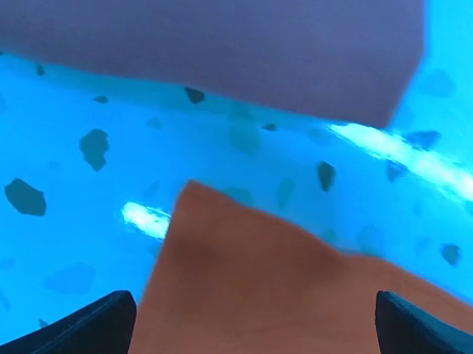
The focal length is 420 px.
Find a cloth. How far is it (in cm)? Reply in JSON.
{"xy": [319, 44], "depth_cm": 10.3}
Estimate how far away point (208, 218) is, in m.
0.182
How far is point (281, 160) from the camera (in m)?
0.176
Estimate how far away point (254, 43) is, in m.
0.100
